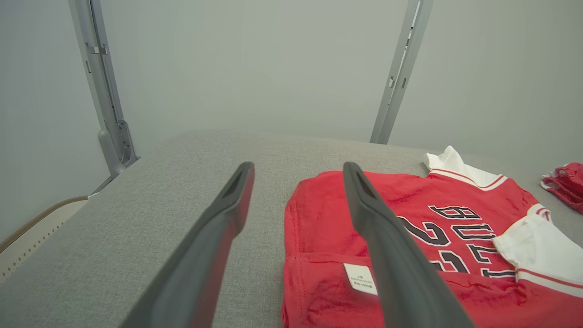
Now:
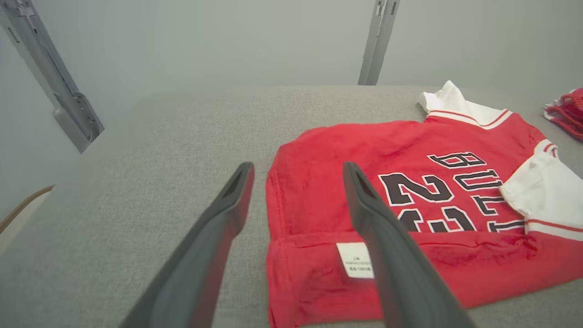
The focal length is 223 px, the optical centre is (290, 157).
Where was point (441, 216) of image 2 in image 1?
[438, 257]
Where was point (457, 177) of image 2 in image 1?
[454, 227]
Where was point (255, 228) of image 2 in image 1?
[273, 246]
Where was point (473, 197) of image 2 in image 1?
[469, 245]
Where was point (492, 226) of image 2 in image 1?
[485, 272]
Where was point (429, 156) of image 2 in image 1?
[429, 207]
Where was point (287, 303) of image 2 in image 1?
[299, 304]
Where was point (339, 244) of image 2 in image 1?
[346, 264]
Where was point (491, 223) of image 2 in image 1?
[484, 270]
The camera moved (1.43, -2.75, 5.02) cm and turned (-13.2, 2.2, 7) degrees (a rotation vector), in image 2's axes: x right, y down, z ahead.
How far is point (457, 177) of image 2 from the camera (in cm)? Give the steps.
Match in image 1: (454, 227)
Lens distortion: small
Without the rotation = (454, 227) rotated by (13.2, -2.2, -7) degrees = (440, 154)
Parallax in y = 154 - 177 = -23 px
Pixels from centre = 154 - 157 = -3 px
Depth = (focal length * move down - pixels from centre * move ahead) / parallax = (223 * (-2.75) - (-3) * 5.02) / (-23) = (-613.25 - (-15.06)) / (-23) = -598.19 / (-23) = 26.0 cm
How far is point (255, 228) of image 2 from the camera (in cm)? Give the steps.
Match in image 1: (273, 246)
Lens distortion: small
Without the rotation = (273, 246) rotated by (13.2, -2.2, -7) degrees = (273, 193)
Parallax in y = 193 - 228 = -35 px
Pixels from centre = 193 - 157 = 36 px
Depth = (focal length * move down - pixels from centre * move ahead) / parallax = (223 * (-2.75) - 36 * 5.02) / (-35) = (-613.25 - 180.72) / (-35) = -793.97 / (-35) = 22.7 cm
